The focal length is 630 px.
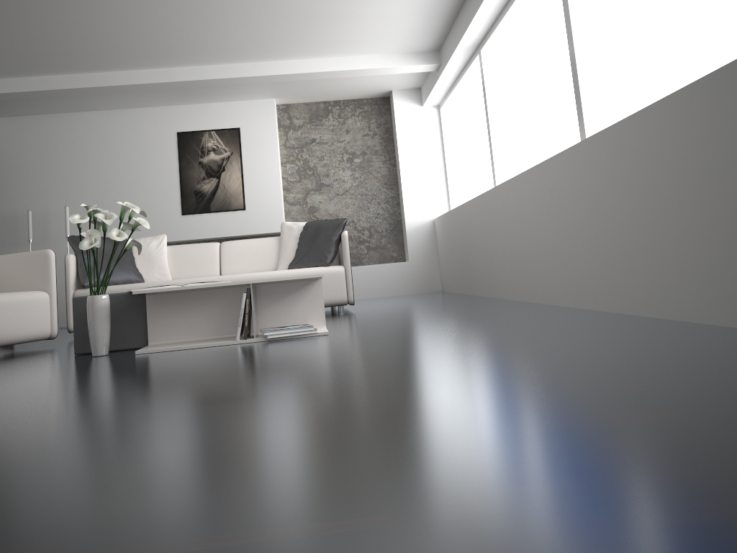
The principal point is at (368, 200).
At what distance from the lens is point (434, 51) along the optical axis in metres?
6.53

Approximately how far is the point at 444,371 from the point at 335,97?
638 centimetres

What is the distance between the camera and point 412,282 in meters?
7.56

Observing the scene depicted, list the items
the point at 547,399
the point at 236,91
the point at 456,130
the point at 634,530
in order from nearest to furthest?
1. the point at 634,530
2. the point at 547,399
3. the point at 236,91
4. the point at 456,130

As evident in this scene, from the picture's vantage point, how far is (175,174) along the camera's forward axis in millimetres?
7519

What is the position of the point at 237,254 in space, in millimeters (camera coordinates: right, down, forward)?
(-1175, 484, 5668)

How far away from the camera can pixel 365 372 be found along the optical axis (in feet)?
6.31

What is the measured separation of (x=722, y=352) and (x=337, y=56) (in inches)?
207

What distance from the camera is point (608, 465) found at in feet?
2.92

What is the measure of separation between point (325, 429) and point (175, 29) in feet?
15.8

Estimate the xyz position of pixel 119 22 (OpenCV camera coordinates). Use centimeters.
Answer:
(-203, -145, 516)

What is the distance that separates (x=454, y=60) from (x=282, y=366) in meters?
4.53

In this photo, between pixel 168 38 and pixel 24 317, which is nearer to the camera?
pixel 24 317

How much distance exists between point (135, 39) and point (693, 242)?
15.7ft

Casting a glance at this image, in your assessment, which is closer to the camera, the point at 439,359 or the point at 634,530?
the point at 634,530

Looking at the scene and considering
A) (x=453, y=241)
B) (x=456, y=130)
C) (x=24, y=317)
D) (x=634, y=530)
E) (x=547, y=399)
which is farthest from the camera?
(x=456, y=130)

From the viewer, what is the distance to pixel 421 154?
7.75 m

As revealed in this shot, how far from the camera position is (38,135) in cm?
747

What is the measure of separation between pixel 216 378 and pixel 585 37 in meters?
2.90

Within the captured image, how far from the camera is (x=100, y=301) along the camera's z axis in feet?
10.7

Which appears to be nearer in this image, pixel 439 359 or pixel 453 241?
pixel 439 359

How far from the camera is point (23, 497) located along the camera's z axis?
99 centimetres

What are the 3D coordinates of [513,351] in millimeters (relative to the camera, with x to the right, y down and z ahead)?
(478, 496, 2088)
